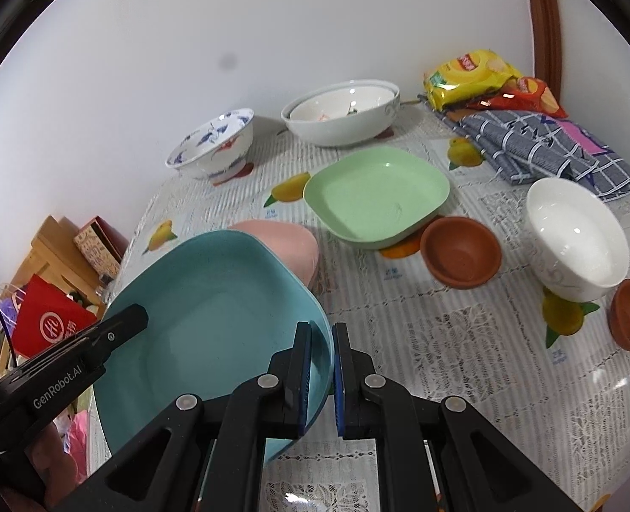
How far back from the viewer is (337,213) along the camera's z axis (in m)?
0.29

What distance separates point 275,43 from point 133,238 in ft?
1.52

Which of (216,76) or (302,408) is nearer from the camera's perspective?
(302,408)

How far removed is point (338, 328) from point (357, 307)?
4.65 inches

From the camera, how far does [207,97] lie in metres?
0.43

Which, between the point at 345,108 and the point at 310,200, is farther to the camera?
the point at 345,108

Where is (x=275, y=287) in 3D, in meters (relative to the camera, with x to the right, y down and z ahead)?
(-0.021, 0.016, 0.138)

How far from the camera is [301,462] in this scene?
0.491 feet

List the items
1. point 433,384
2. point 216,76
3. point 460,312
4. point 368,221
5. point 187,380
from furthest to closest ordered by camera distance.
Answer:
point 216,76
point 368,221
point 460,312
point 433,384
point 187,380

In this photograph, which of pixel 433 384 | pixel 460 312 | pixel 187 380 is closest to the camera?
pixel 187 380

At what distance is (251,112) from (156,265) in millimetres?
355

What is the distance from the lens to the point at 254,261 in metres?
0.15

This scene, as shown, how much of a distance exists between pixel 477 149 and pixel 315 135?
0.23m

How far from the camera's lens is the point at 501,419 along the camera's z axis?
124mm

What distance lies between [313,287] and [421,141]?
0.27 meters

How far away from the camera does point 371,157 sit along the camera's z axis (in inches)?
12.41

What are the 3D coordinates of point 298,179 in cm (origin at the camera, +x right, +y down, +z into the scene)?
(-2.2, -10.3, 34.3)

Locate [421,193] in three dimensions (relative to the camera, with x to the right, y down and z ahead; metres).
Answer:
(0.121, -0.072, 0.278)

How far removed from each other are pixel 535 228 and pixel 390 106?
0.851 ft

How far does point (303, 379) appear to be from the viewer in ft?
0.26

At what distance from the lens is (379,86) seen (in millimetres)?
382

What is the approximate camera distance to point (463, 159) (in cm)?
29.6

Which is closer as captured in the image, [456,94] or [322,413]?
[322,413]
